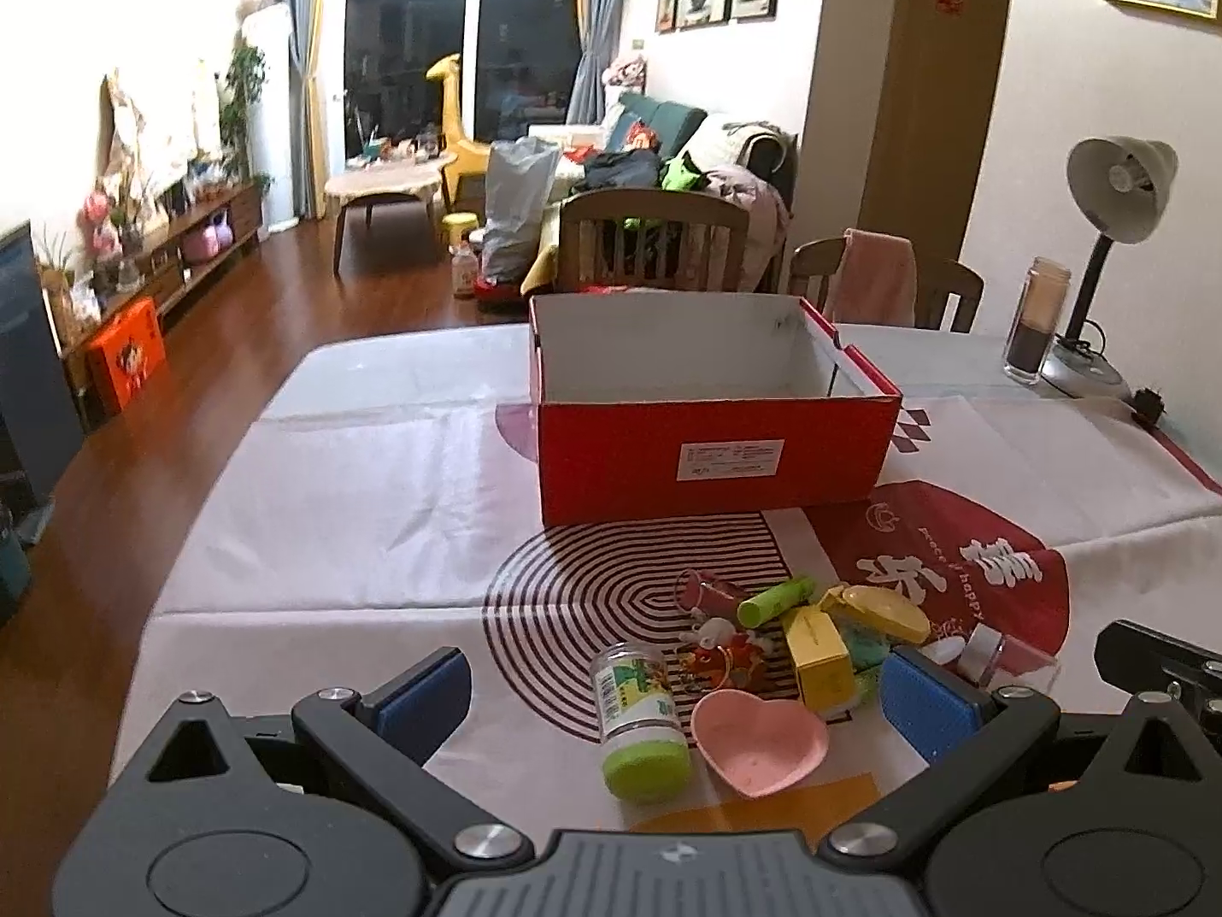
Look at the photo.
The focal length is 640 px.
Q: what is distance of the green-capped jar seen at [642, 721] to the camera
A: The z-distance from the camera to the green-capped jar seen at [642, 721] is 29.9 centimetres.
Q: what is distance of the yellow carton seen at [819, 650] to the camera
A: The z-distance from the camera to the yellow carton seen at [819, 650] is 33.4 centimetres.
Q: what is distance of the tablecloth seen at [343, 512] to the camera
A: The z-distance from the camera to the tablecloth seen at [343, 512] is 46.0 centimetres.
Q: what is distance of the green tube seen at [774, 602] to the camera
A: The z-distance from the camera to the green tube seen at [774, 602] is 37.0 centimetres.
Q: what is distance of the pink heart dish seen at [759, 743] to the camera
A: The z-distance from the camera to the pink heart dish seen at [759, 743] is 33.8 centimetres.
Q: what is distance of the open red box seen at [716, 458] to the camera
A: The z-distance from the camera to the open red box seen at [716, 458] is 46.1 centimetres.
